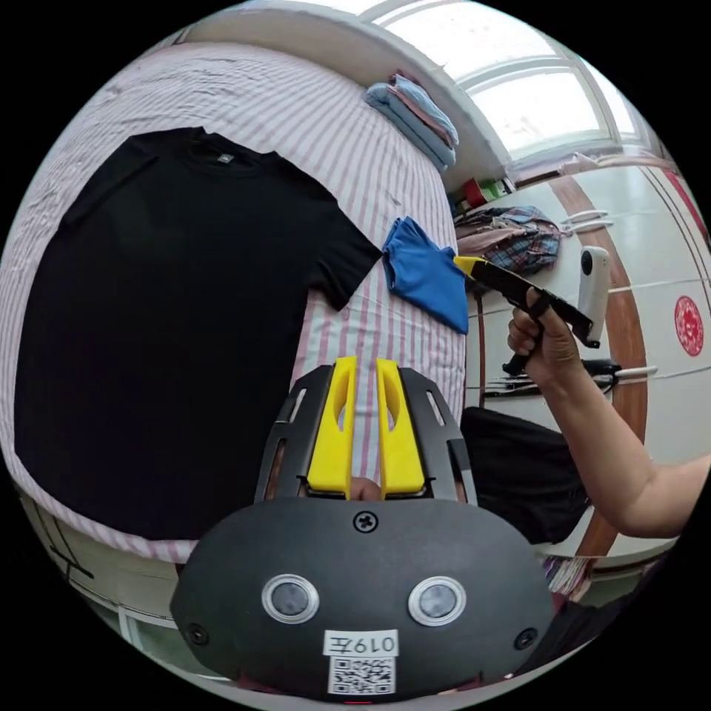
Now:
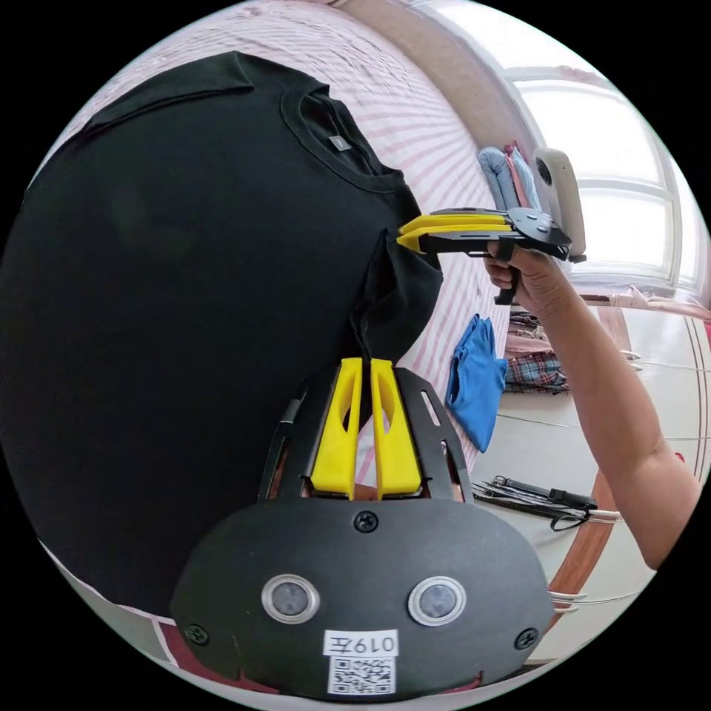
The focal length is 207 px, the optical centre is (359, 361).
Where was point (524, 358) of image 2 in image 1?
[492, 251]
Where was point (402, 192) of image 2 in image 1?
[281, 164]
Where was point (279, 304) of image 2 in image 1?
[228, 256]
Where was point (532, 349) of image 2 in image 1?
[496, 240]
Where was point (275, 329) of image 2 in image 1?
[230, 269]
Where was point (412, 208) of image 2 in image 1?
[295, 172]
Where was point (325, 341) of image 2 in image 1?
[262, 265]
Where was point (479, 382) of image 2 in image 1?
[423, 269]
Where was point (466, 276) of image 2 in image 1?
[373, 193]
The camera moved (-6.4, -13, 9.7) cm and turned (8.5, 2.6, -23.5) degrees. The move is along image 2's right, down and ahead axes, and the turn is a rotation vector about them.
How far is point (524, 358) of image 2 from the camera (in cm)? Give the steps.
Match in image 1: (492, 251)
Lens distortion: too large to triangulate
Estimated depth ≈ 101.4 cm
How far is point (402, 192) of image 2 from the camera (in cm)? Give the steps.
Match in image 1: (281, 164)
Lens distortion: too large to triangulate
Estimated depth ≈ 21.4 cm
